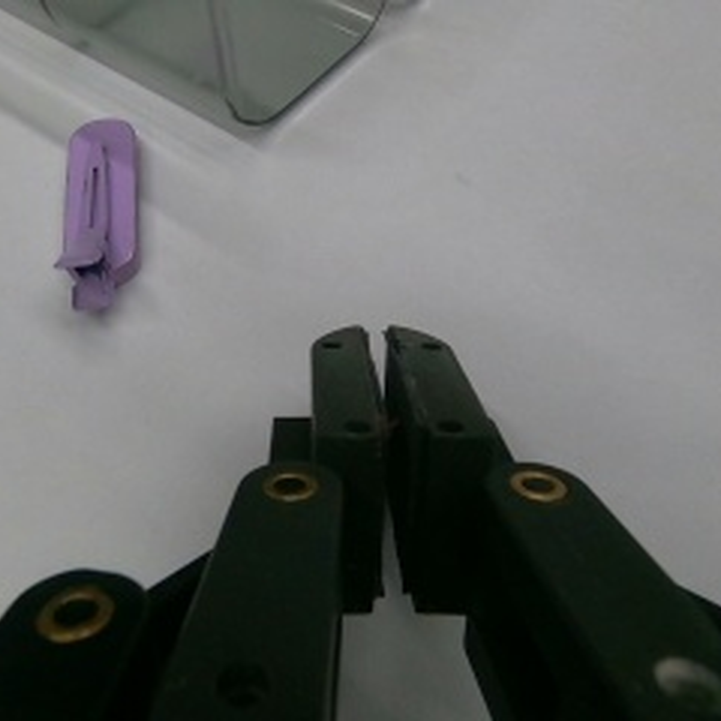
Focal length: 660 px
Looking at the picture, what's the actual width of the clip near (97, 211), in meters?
0.016m
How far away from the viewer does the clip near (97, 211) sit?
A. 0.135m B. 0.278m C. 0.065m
A. 0.135m
